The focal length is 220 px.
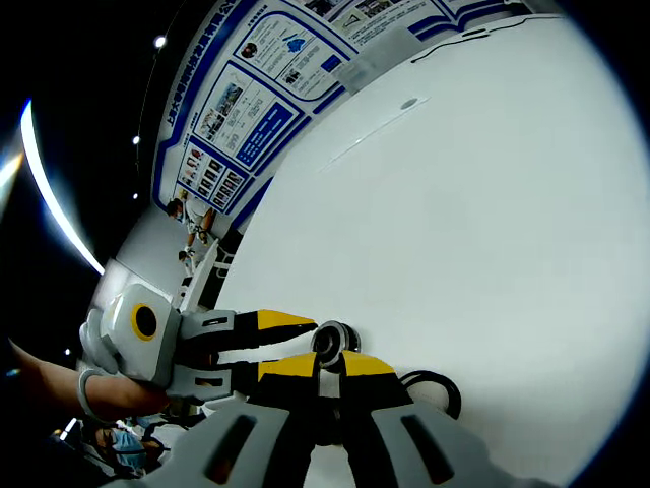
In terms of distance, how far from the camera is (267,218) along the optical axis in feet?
2.020

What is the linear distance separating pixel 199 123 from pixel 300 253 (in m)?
2.757

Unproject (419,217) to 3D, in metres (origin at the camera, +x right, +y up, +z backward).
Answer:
(0.083, 0.031, -0.182)

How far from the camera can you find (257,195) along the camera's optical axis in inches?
117.46

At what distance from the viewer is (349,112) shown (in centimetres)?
61.7

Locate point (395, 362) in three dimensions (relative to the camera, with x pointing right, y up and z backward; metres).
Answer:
(0.046, -0.077, -0.129)

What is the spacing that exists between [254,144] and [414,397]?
2.718 m

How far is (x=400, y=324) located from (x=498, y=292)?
0.073 meters

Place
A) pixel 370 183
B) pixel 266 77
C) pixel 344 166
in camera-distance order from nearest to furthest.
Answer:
pixel 370 183
pixel 344 166
pixel 266 77

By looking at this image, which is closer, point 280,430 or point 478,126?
point 280,430

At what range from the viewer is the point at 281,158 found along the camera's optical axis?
7.860 ft

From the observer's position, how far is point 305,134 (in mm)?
2098

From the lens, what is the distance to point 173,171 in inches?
104.01

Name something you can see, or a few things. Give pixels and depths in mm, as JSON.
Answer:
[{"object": "held wheel", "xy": [332, 341], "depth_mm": 155}]

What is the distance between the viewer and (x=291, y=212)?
1.519 feet

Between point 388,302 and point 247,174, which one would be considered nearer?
point 388,302

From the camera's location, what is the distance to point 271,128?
6.733ft

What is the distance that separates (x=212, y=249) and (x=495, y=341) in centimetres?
217.0
